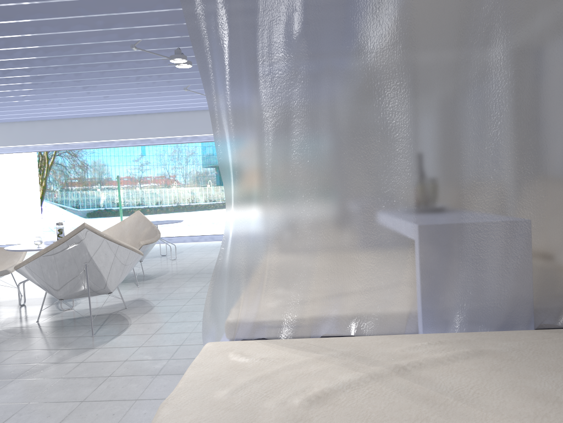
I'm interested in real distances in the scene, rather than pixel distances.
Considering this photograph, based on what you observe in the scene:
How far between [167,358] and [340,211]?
1.51 meters

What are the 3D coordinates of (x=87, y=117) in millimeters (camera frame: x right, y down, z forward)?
(-3627, -1765, 9125)

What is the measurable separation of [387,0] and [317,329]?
120 cm

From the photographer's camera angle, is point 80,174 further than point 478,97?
Yes

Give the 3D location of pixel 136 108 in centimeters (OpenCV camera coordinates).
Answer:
(-259, -183, 871)

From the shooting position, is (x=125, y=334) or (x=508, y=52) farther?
(x=125, y=334)

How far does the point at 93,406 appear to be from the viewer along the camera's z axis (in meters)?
2.15

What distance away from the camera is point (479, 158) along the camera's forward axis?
1775 mm

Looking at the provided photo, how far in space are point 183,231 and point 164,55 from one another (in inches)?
253

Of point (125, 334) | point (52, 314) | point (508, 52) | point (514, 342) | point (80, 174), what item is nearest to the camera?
point (514, 342)

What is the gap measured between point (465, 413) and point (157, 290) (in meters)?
4.00

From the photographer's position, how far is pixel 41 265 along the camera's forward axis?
328 cm

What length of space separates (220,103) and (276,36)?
0.32 meters

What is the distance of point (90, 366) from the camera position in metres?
2.67

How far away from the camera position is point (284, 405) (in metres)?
1.12

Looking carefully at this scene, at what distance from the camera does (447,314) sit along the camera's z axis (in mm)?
1802

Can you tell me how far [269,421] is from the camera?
1.06 m

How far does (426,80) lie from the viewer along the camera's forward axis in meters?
1.72

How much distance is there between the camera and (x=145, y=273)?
5805 millimetres

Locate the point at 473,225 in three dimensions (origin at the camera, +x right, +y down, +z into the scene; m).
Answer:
(0.71, 0.05, 1.80)

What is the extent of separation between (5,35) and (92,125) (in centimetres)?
475

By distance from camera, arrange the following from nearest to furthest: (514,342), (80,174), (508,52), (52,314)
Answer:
1. (514,342)
2. (508,52)
3. (52,314)
4. (80,174)

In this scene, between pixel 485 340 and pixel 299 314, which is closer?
pixel 485 340
